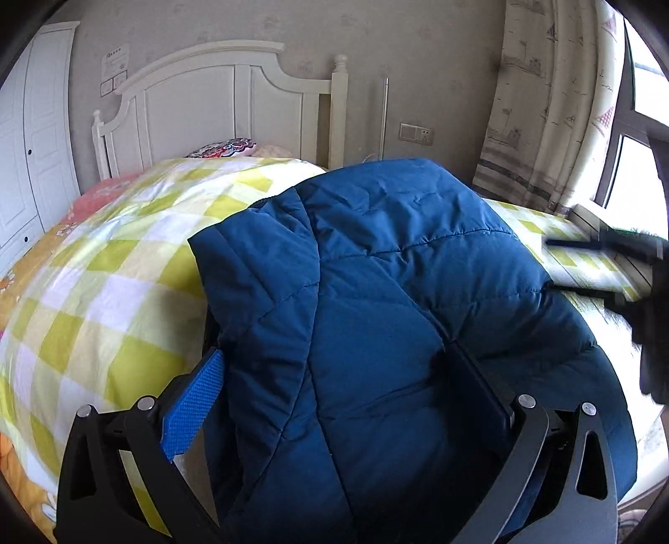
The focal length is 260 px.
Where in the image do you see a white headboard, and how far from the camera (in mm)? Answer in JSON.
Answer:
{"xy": [218, 105], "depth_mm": 927}

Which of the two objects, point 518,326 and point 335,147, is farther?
point 335,147

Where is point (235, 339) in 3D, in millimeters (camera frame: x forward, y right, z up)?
(108, -46, -28)

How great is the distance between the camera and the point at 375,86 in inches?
36.51

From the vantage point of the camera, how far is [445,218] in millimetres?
157

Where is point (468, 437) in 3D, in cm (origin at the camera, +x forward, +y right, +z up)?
(7.9, 5.3, -6.4)

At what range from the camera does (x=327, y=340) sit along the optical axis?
0.111 meters

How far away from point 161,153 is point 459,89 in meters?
1.561

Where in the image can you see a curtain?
(544,105)

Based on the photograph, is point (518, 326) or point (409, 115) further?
point (409, 115)

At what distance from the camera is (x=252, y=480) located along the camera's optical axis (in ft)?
0.233

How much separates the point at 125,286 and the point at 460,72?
1.426 metres

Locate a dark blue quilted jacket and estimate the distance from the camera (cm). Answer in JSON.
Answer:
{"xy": [397, 301], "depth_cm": 12.7}

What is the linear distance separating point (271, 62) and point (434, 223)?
1.192 meters

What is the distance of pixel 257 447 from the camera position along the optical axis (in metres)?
0.081

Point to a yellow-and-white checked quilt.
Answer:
(105,293)

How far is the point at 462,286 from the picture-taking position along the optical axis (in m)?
0.131

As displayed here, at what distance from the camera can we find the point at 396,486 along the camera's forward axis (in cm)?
7.0

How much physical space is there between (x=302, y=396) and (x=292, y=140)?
1.198m

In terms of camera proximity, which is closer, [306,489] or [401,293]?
[306,489]

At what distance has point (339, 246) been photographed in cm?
14.2
